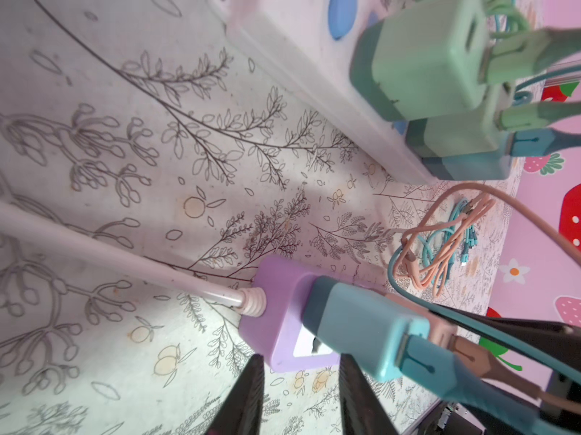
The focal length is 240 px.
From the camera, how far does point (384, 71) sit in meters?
0.10

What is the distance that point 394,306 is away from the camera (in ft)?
0.31

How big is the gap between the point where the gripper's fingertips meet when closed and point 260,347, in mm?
28

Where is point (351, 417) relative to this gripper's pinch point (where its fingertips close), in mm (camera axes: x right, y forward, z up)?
(13, -23, -3)

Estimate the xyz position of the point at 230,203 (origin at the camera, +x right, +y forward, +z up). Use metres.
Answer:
(-0.028, 0.116, 0.006)

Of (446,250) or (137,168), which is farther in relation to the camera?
(446,250)

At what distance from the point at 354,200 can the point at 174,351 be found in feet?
0.44

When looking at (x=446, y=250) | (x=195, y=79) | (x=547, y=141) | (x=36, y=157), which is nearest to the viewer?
(x=36, y=157)

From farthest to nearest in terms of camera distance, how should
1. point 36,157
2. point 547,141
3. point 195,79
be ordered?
point 547,141 > point 195,79 > point 36,157

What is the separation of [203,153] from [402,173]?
14.3cm

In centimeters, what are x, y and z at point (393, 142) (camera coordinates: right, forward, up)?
(6.3, 14.5, 4.2)

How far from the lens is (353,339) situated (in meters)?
0.09

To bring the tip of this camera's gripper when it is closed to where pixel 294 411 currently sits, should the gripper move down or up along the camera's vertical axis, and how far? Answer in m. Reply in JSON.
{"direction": "down", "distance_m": 0.076}

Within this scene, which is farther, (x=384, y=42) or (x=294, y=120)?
(x=294, y=120)

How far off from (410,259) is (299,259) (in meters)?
0.10

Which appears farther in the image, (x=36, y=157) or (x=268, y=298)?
(x=268, y=298)

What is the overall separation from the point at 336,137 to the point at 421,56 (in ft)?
0.23

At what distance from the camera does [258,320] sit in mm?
118

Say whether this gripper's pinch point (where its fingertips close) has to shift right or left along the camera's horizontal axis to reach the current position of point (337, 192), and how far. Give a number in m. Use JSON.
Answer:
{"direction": "right", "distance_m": 0.026}

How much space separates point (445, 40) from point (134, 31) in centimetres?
10.4

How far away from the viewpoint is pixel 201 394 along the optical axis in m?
0.12

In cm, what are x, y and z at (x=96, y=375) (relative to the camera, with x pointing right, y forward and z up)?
(-7.3, 9.4, -5.6)

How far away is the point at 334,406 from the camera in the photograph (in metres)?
0.20

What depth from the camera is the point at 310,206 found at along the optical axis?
14.7 cm

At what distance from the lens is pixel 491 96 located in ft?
0.38

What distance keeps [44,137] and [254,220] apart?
3.00 inches

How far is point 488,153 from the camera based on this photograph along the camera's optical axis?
133mm
